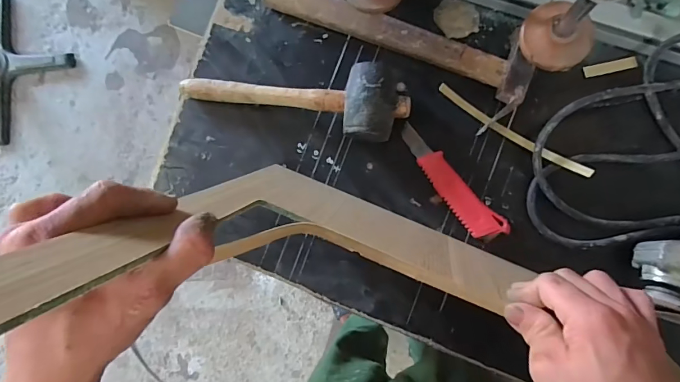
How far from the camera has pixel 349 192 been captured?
49.6 centimetres

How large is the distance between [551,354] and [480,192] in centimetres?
21.9

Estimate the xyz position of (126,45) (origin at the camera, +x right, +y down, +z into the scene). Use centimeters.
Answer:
(-76.4, -52.0, 144.3)

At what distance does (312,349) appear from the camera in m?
1.330

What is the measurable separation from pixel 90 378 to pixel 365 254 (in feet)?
0.713

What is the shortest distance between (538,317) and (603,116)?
1.111 ft

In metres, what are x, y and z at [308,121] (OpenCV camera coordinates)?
(-0.040, -0.087, 0.503)

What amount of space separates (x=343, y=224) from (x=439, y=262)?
9.8 cm

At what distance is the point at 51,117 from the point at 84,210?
158.9 cm

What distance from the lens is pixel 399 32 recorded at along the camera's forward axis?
1.563 ft

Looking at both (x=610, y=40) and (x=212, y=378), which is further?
(x=212, y=378)

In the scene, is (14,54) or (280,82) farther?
(14,54)

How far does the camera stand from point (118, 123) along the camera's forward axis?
4.759 feet

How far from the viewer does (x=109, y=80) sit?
1435 millimetres

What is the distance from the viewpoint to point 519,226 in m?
0.467

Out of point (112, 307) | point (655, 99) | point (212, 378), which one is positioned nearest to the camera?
point (112, 307)

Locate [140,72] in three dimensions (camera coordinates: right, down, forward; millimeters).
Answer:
(-706, -421, 1428)

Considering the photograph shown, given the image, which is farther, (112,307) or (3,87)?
(3,87)

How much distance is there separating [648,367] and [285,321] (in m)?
1.192

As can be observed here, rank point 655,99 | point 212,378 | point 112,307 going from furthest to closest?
point 212,378, point 655,99, point 112,307

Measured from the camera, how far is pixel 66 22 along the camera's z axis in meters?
1.482

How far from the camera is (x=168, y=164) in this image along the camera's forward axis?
0.521m

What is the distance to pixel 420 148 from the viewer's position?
482 millimetres
